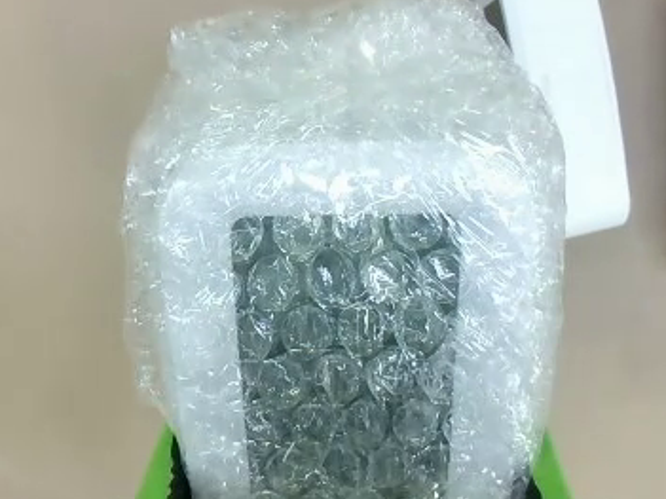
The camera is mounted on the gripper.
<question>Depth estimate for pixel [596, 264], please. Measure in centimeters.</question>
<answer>39.0</answer>
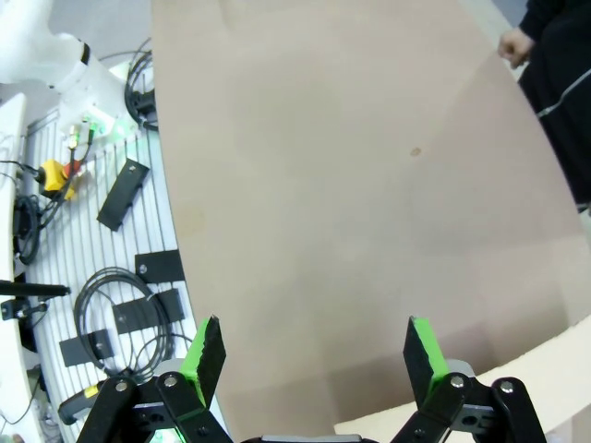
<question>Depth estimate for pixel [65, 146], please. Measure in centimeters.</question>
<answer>68.8</answer>
